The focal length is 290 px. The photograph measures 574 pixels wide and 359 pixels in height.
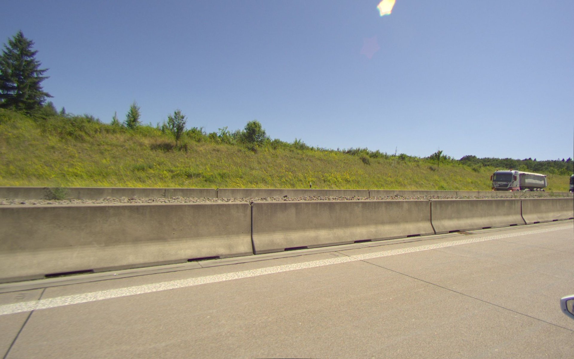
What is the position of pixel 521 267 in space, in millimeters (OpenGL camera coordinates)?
(4203, -1502, -5335)

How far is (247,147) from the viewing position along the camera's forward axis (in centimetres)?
3671

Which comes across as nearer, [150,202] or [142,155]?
[150,202]

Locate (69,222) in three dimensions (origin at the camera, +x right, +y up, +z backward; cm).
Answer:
(-338, -60, -452)

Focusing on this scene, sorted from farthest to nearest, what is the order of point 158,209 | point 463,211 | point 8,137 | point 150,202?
point 8,137 → point 463,211 → point 150,202 → point 158,209

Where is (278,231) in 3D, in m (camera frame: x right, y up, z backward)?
(-0.24, -1.05, -6.44)

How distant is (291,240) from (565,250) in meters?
6.42

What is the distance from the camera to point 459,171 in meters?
60.4

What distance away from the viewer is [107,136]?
28692 mm

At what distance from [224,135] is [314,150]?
13139 millimetres

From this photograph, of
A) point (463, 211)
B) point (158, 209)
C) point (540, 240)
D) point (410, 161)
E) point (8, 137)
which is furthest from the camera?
point (410, 161)

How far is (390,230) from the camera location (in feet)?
26.5

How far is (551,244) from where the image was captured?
762cm

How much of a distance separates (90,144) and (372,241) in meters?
28.7

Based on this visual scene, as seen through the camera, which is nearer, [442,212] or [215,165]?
[442,212]

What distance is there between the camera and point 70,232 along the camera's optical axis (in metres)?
4.50

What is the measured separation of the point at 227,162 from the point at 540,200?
86.9 feet

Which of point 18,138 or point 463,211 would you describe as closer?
point 463,211

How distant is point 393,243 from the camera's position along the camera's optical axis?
7216 millimetres

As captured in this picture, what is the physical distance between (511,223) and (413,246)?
7.55m

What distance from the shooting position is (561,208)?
1478 cm

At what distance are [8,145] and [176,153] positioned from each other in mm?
12871

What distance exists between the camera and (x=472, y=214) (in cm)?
1046
